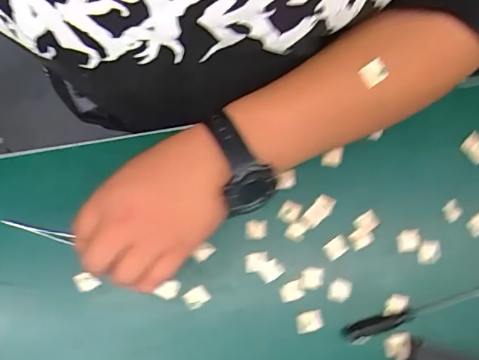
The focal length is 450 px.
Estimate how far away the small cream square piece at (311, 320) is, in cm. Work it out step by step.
Edges: (296, 324), (322, 319)
Actual size ≈ 2.4 cm
Apparent size = √((322 − 296)² + (324 − 319)²) = 26 px
Distance = focal length × actual size ÷ apparent size = 450 × 2.4 ÷ 26 = 41.5 cm
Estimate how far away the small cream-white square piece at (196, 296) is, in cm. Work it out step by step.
Edges: (186, 305), (206, 289)
Actual size ≈ 2.3 cm
Apparent size = √((206 − 186)² + (305 − 289)²) = 26 px
Distance = focal length × actual size ÷ apparent size = 450 × 2.3 ÷ 26 = 39.8 cm
